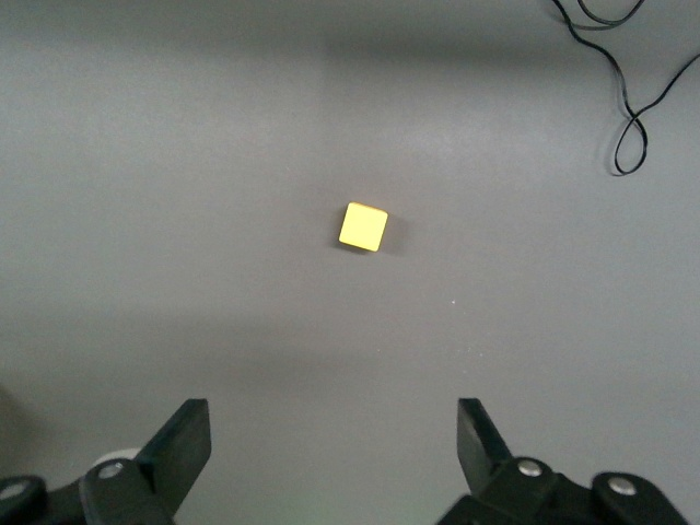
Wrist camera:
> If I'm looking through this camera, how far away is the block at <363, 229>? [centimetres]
52.3
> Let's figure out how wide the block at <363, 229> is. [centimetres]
5.3
